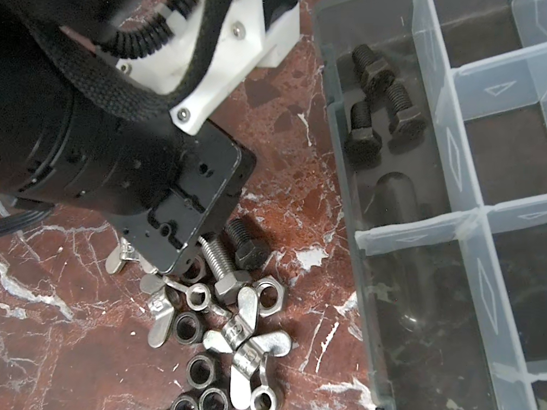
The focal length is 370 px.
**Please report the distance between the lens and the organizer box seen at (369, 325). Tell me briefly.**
18.0 cm, roughly.

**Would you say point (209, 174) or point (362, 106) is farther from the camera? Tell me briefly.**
I think point (362, 106).

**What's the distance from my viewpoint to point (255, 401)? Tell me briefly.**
Estimated at 21.6 cm.

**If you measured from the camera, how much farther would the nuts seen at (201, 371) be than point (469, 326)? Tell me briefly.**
by 3.5 cm

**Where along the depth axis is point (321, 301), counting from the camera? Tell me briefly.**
Looks like 23.8 cm.

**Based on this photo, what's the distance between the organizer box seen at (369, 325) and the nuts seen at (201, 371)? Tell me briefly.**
It's about 12.5 cm.

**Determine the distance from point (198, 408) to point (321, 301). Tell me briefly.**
It's about 10.2 cm.

